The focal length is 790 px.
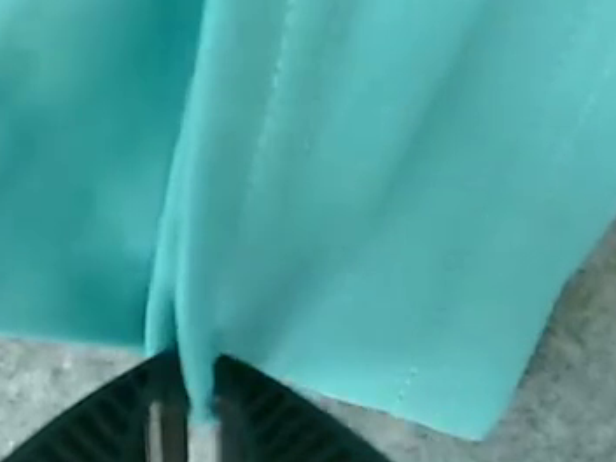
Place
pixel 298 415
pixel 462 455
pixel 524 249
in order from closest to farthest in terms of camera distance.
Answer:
pixel 298 415 → pixel 524 249 → pixel 462 455

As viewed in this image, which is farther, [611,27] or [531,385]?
[531,385]

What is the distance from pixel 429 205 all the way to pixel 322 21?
33 millimetres

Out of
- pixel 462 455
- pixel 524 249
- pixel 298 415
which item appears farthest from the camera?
pixel 462 455

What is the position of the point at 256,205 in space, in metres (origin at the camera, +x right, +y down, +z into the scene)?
(-0.008, -0.004, 0.121)

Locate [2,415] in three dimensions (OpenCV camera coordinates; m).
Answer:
(-0.055, 0.033, 0.137)

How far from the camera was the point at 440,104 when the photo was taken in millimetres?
120

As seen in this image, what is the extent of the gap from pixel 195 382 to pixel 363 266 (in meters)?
0.033

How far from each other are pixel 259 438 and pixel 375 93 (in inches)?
2.05

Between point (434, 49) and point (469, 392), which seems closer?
point (434, 49)

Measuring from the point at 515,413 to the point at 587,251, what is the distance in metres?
0.034

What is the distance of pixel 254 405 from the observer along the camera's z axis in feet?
0.374

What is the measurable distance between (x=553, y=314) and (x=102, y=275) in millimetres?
78

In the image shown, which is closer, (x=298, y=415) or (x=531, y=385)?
(x=298, y=415)

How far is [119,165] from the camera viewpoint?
0.392 ft

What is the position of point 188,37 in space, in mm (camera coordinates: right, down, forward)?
(-17, -28, 112)

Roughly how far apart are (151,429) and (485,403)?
62mm

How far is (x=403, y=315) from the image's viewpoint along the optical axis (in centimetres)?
13.2

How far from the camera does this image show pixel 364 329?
0.132m

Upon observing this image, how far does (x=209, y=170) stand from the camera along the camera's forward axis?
0.383 ft

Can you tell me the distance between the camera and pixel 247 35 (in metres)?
0.110

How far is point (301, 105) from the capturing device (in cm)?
11.6

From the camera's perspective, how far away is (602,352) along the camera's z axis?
0.146m
